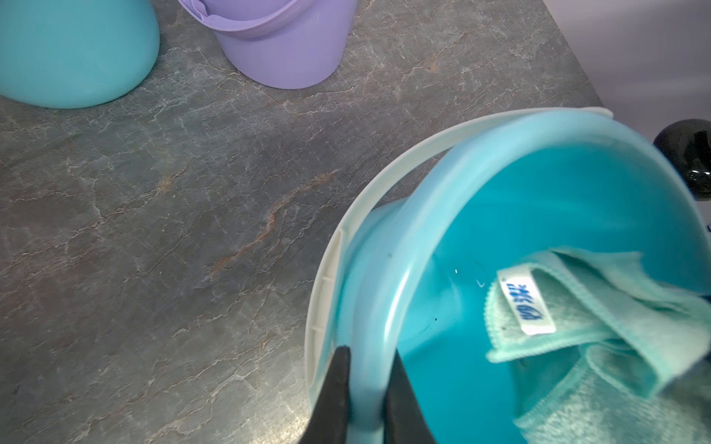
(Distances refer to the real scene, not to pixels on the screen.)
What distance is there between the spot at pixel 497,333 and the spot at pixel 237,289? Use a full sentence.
The estimated distance from the spot at pixel 237,289 to the spot at pixel 497,333 is 23.8 centimeters.
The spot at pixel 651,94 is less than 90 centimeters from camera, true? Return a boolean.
True
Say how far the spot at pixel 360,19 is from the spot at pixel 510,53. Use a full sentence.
The spot at pixel 360,19 and the spot at pixel 510,53 are 26.2 centimeters apart.
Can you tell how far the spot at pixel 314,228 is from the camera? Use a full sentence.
From the lens, the spot at pixel 314,228 is about 28.6 centimeters away.
